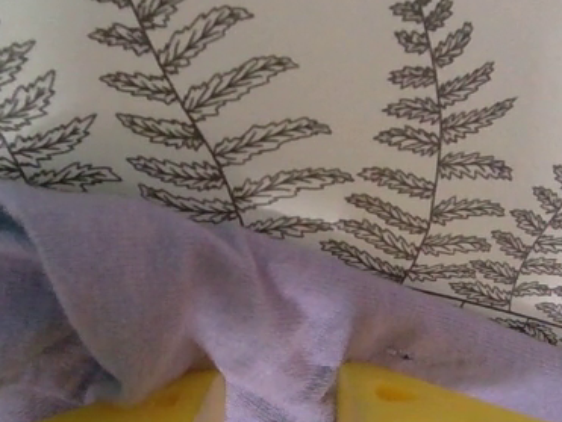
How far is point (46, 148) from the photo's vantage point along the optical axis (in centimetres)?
6.9

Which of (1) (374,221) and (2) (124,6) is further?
(1) (374,221)

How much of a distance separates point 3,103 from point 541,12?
6.5 cm

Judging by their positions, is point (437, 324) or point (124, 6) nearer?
point (124, 6)

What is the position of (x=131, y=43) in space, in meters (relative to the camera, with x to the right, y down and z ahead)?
(-0.017, -0.019, 0.064)

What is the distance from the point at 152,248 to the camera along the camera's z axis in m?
0.073

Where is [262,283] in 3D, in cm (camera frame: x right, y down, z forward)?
(-0.3, 1.0, 8.2)

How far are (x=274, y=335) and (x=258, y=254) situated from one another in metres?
0.013

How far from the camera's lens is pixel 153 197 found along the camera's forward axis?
0.075 meters

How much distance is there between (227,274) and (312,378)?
24 mm

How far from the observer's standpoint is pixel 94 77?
0.066 m

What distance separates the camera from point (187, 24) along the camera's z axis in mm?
64

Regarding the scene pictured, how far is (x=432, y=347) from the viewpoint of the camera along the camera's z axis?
92 millimetres

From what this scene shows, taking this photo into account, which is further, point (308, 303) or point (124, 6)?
point (308, 303)

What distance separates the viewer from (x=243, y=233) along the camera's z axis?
0.080 m

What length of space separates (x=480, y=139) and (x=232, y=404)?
0.182 ft

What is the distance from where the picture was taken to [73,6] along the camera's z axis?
0.061 metres

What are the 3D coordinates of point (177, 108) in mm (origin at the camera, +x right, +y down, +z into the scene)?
(-12, -12, 69)

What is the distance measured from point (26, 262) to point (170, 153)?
0.072ft

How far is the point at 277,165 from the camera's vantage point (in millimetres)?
76

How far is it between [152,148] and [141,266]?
1.5 centimetres
